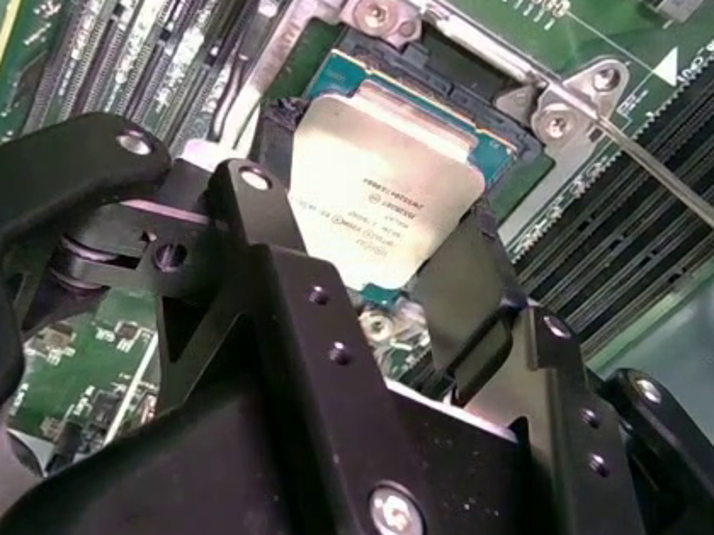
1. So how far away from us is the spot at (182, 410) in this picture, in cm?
Approx. 7.2 centimetres
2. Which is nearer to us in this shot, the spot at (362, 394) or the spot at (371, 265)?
The spot at (362, 394)
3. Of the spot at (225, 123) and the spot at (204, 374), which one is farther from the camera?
The spot at (225, 123)
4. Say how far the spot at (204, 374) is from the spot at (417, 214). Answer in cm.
Approx. 7.5 centimetres
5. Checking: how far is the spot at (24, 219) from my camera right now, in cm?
Approx. 7.8 centimetres
